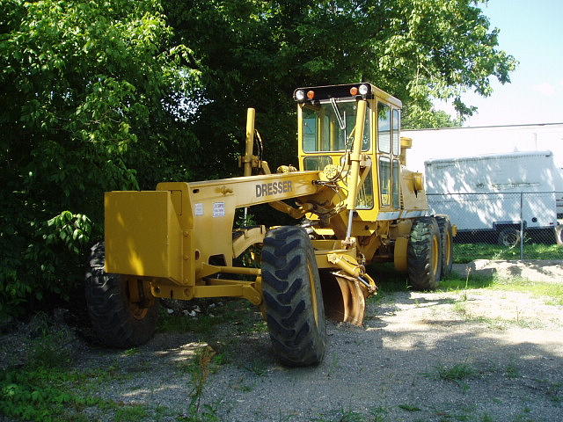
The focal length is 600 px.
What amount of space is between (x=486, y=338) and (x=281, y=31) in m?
7.94

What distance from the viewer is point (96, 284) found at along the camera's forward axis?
5668 mm

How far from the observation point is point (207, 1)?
33.2ft

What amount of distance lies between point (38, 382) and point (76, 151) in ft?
7.73

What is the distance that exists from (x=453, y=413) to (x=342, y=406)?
31.0 inches

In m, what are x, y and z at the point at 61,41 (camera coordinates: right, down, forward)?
(-2.10, -1.61, 5.71)

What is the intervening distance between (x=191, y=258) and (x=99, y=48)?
239 cm

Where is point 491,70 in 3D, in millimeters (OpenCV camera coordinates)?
(4942, -3305, 14117)

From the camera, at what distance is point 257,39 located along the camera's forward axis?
11.8 meters

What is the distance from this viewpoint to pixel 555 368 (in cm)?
530

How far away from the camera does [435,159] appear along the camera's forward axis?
19.4 metres

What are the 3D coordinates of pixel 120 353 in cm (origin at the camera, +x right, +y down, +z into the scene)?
(-157, 140, 586)

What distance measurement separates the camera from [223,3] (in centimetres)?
1023

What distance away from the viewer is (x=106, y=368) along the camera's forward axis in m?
5.37

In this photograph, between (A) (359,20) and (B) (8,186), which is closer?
(B) (8,186)

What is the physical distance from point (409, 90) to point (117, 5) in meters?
9.00

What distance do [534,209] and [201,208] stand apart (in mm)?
14828

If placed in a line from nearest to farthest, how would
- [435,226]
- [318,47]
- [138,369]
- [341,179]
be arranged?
[138,369]
[341,179]
[435,226]
[318,47]

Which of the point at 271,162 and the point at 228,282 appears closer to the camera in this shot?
the point at 228,282

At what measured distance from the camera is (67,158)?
609 centimetres

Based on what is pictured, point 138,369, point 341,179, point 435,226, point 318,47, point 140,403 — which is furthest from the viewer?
point 318,47

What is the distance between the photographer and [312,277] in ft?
18.3

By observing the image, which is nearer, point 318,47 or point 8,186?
point 8,186
